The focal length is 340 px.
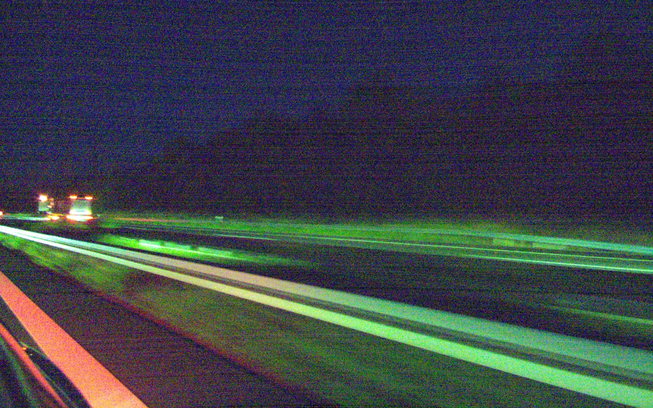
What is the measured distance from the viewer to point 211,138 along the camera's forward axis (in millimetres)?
55665

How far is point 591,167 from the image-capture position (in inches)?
827

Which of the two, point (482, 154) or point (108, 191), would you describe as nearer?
point (482, 154)

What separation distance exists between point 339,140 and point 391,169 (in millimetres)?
6219

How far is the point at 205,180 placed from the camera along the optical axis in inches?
1905

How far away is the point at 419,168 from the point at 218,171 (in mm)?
34126

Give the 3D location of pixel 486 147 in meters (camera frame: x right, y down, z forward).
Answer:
(12.34, -4.01, 25.35)

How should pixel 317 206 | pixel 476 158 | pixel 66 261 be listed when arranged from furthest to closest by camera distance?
pixel 317 206 → pixel 476 158 → pixel 66 261

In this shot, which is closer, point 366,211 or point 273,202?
point 366,211

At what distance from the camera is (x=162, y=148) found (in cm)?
6189

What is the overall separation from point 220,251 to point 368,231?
15.0 metres

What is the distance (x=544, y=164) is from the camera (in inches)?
1069

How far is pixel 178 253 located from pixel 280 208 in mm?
26564

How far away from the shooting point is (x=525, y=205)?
918 inches

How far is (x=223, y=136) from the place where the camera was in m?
56.4

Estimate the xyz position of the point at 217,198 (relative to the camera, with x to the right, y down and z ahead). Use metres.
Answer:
(-14.21, -0.63, 46.35)

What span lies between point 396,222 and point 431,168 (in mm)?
5158

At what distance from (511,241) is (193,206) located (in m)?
43.5

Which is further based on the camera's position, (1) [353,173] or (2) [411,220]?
(1) [353,173]

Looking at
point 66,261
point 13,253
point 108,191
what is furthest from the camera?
point 108,191

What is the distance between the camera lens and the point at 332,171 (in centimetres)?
3438

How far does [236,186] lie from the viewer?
42949mm

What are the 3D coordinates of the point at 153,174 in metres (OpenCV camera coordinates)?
(-31.33, -5.09, 63.32)
